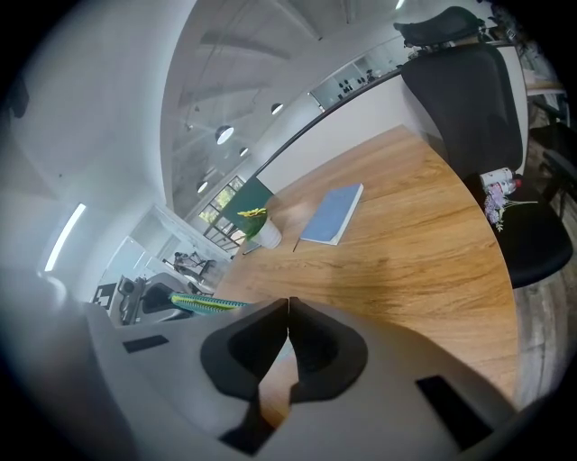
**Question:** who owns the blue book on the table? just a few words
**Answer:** can't tell from the photo

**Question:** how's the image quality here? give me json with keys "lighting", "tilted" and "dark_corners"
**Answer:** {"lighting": "bright", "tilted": true, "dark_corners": true}

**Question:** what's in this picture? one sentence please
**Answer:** a tilted, wide-angle view from just behind a dark gripper, showing a wooden table with a blue book and a potted plant on it, a black chair beside it, and a bright office-like room behind.

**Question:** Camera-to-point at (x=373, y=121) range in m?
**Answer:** 0.46m.

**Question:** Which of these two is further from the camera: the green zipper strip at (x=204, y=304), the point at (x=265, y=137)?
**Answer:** The point at (x=265, y=137).

